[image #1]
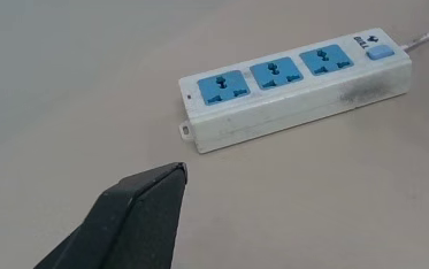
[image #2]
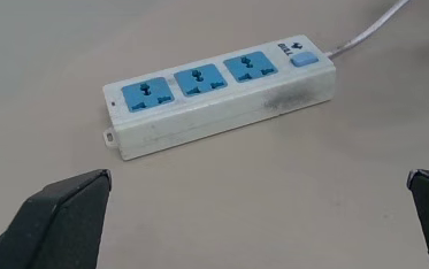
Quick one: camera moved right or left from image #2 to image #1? left
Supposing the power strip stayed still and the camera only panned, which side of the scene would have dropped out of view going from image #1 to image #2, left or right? left
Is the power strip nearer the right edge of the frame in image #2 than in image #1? no
